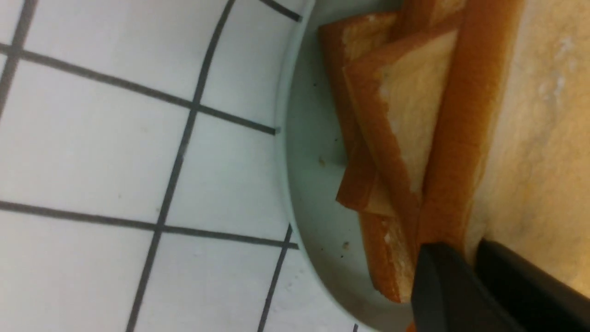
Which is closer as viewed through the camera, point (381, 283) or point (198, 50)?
point (198, 50)

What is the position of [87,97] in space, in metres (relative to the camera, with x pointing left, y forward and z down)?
(0.057, 0.113, -0.020)

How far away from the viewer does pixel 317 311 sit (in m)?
0.174

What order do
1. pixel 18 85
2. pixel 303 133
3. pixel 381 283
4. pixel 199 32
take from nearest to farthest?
pixel 18 85 → pixel 199 32 → pixel 303 133 → pixel 381 283

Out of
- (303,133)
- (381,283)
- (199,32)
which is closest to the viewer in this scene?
(199,32)

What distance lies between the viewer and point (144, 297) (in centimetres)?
13.3

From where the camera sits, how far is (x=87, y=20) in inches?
4.27

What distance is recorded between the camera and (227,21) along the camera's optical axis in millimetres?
129

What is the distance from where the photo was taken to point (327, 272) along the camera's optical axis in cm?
16.0

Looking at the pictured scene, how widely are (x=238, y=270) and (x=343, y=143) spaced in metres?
0.061

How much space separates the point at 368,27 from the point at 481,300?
0.294 ft

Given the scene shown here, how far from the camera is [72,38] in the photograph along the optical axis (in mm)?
108

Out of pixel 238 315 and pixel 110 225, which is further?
pixel 238 315

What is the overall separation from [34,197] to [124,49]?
0.152 ft

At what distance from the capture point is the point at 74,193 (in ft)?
0.382

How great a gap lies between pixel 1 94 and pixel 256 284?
99 millimetres

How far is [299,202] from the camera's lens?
0.151m

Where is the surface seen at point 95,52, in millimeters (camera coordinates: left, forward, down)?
(54, 111, -32)

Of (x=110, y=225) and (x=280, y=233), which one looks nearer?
(x=110, y=225)

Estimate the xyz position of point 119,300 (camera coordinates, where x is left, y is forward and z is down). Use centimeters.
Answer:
(5.5, 12.9, 4.0)

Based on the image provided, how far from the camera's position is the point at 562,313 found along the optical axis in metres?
0.084

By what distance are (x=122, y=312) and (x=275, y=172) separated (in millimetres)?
67

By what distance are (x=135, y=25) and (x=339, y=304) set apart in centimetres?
11.6
